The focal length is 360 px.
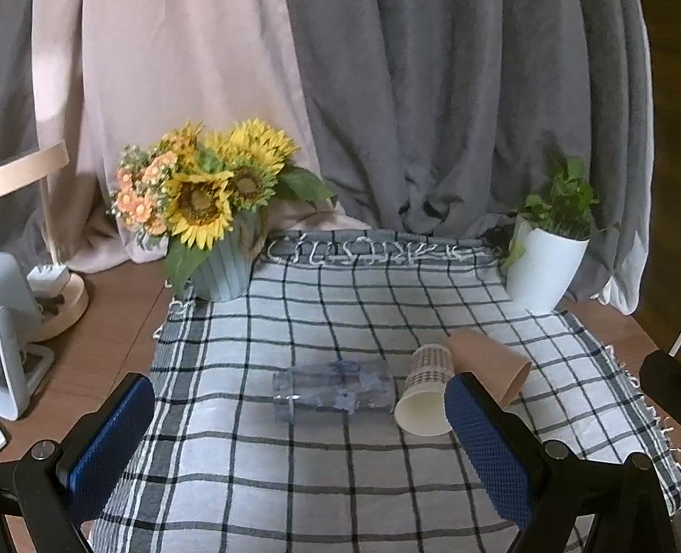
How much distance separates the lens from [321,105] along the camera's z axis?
57.6 cm

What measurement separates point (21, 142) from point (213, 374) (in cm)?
63.6

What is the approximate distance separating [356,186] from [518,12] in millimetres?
480

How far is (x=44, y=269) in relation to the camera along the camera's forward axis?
47.2 centimetres

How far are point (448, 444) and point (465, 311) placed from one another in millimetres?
261

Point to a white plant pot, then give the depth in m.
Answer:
[542,266], 0.515 m

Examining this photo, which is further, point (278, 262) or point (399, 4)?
point (278, 262)

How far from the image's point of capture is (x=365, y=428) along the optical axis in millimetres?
364

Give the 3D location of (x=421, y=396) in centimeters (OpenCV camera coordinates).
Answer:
(8.4, 12.1, 33.9)

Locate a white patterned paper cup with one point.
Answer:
(425, 391)

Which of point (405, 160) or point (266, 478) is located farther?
point (405, 160)

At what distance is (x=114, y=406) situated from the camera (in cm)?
7.7

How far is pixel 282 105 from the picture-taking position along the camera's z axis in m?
0.52

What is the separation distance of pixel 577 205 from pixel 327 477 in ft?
1.67

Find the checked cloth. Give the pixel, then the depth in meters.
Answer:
(304, 506), 0.281 meters

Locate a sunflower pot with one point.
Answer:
[217,263]

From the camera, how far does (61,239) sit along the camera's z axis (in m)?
0.55

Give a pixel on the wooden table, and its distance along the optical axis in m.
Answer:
(102,339), 0.444 m

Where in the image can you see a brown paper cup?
(490, 358)

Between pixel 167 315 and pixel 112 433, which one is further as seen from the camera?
pixel 167 315

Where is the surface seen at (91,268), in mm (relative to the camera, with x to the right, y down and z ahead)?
(-503, -16, 592)

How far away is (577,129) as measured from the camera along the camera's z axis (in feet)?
1.61

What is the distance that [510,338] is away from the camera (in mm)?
506
